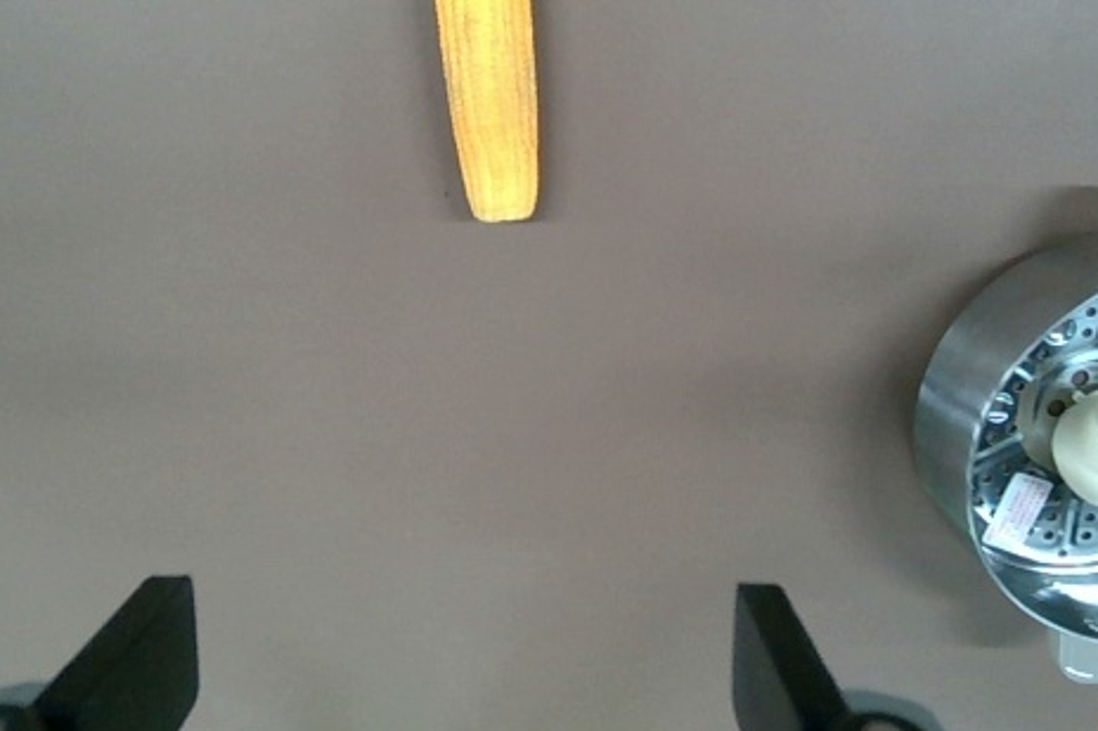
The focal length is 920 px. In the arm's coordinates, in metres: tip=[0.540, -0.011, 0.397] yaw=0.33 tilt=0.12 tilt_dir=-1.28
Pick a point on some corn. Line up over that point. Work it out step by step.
Corn: pixel (483, 5)
Where the gripper would land: (511, 218)
Gap right in the image ≈ -0.011 m
Gap up in the image ≈ 0.121 m
Image right, in the arm's axes = (cos(yaw), sin(yaw)) = (cos(0.33), sin(0.33)) = (0.946, 0.324)
Image up, in the arm's axes = (-sin(yaw), cos(yaw)) = (-0.324, 0.946)
Move = gap right × image right + gap up × image up = -0.011 × (0.946, 0.324) + 0.121 × (-0.324, 0.946) = (-0.050, 0.111) m
Goal = tip + move = (0.540, -0.011) + (-0.050, 0.111) = (0.490, 0.100) m
Distance to move = √((-0.050)² + 0.111²) = 0.122 m
Lined up before moving (within 0.02 m)? 0.122 ≥ 0.02, so no
